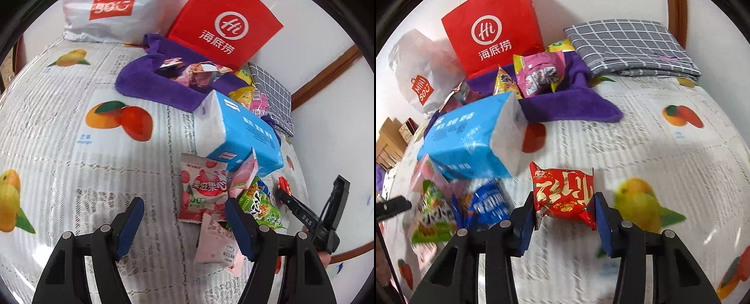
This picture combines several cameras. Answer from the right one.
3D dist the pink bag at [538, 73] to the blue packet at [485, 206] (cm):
19.3
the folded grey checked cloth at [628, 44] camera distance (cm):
27.6
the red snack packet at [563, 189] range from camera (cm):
10.2
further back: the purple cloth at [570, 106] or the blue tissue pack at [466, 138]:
purple cloth
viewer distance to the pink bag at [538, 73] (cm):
20.3
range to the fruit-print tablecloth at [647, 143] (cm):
15.0
